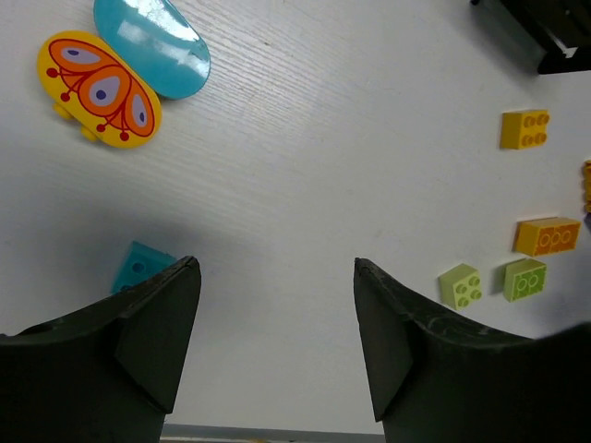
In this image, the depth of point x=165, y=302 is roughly 11 centimeters.
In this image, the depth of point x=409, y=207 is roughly 31 centimeters.
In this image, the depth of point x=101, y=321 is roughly 8 centimeters.
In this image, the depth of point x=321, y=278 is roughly 30 centimeters.
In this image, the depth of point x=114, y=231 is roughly 23 centimeters.
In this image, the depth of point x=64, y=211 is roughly 22 centimeters.
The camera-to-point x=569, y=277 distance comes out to 43 centimeters.
